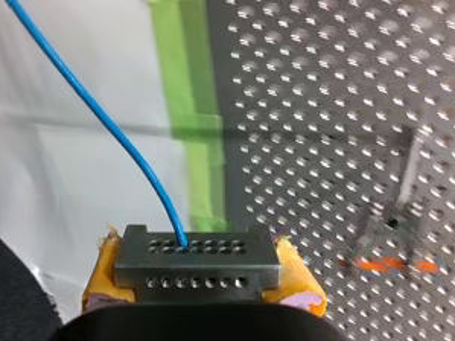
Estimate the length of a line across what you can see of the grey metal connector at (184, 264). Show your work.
True span ≈ 4.1 cm
Edges: (114, 264), (277, 264)
Span in the image = 277 − 114 = 163 px
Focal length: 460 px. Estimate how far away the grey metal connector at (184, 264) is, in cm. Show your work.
Depth = focal length × true span / span in the image = 460 × 4.1 / 163 = 11.6 cm
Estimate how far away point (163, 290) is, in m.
0.115
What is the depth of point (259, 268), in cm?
11.3
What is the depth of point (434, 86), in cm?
31.0
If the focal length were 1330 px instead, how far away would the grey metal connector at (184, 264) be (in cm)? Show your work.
Depth = focal length × true span / span in the image = 1330 × 4.1 / 163 = 33.5 cm
